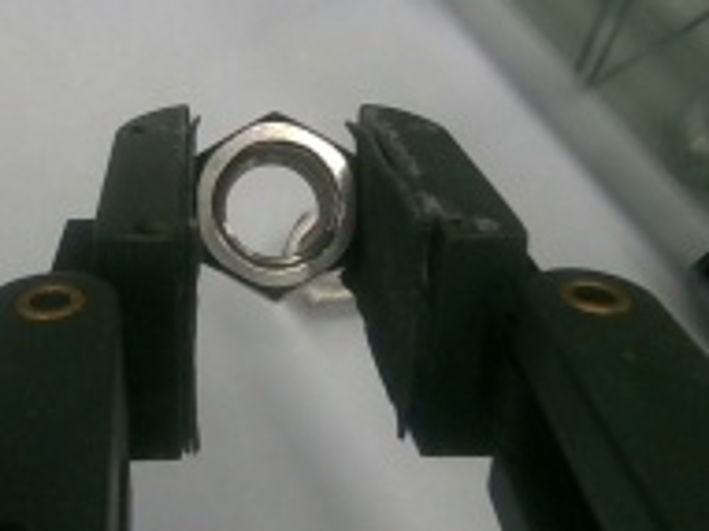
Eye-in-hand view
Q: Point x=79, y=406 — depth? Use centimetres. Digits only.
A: 6.0
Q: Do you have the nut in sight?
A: yes
